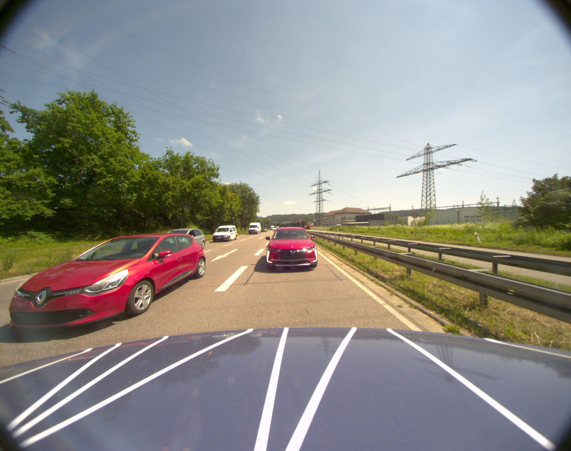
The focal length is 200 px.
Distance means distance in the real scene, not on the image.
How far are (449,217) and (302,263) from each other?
3987 cm

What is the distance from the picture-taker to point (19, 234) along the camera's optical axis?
15.6m

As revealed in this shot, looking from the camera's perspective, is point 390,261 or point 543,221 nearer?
point 390,261

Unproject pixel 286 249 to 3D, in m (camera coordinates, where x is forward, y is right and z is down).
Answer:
(6.75, -0.01, 0.72)

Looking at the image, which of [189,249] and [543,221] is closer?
[189,249]

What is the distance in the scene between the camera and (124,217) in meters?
29.8

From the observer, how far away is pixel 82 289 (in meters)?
3.11

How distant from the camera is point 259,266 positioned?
27.9ft

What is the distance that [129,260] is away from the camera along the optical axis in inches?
204

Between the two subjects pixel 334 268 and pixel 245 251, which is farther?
pixel 245 251

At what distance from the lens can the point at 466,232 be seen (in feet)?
66.4

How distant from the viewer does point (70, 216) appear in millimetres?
18086

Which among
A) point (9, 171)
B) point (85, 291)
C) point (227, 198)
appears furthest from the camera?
point (227, 198)

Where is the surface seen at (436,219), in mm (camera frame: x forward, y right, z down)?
(37990, 28479, -1497)

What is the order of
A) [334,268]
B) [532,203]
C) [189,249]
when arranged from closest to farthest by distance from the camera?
[189,249] < [334,268] < [532,203]

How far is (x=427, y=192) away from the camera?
55.7 m

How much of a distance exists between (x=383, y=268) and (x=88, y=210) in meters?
25.4

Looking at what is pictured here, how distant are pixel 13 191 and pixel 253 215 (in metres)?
64.0

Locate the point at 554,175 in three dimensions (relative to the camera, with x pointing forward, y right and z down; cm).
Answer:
(2121, 2836, -554)

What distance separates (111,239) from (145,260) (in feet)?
77.2

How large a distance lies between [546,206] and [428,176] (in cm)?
4220

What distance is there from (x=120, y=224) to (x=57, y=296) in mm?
29219

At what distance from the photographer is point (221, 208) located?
32692 millimetres
